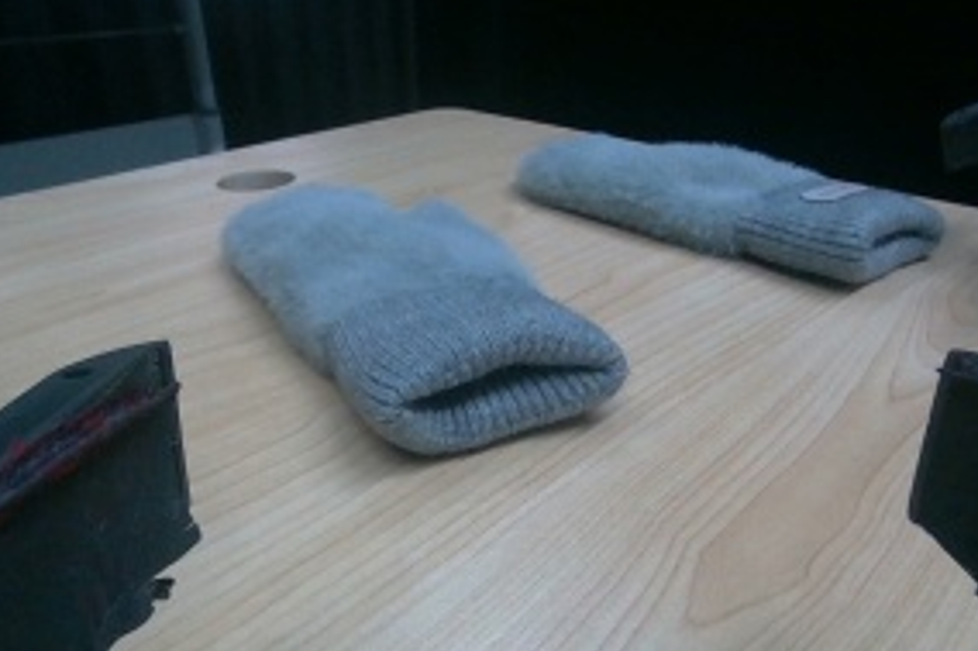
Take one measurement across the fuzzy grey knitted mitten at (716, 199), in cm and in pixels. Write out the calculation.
Physical size: about 20.9 cm
Opposite edges: (531, 153), (928, 252)
Size in the image = sqrt((928 - 531)^2 + (252 - 153)^2) = 409 px
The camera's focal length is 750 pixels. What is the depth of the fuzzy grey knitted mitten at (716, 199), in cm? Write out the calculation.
Distance from the camera = focal length * physical size / size in the image = 750 * 20.9 / 409 = 38.3 cm
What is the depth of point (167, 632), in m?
0.165
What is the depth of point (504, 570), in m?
0.181
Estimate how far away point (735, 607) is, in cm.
16.9
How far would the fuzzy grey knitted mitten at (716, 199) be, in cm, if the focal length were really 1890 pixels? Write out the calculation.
Distance from the camera = focal length * physical size / size in the image = 1890 * 20.9 / 409 = 96.6 cm
